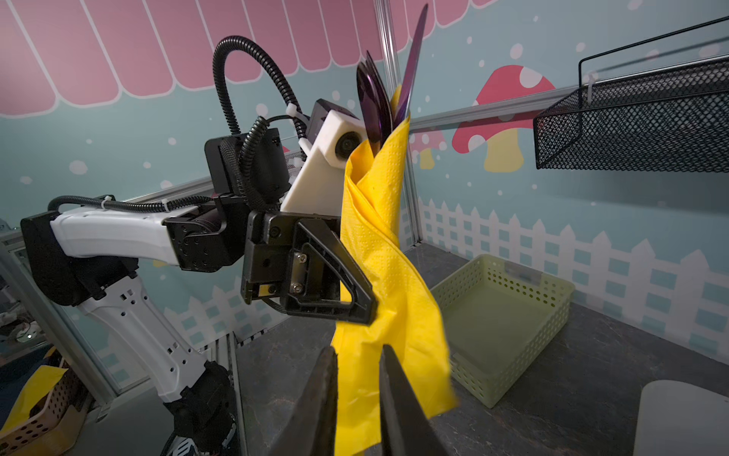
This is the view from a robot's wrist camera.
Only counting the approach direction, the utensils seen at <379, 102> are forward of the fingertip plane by 8.9cm.
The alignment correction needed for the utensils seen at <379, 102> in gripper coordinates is 1.4cm right and 7.8cm up.
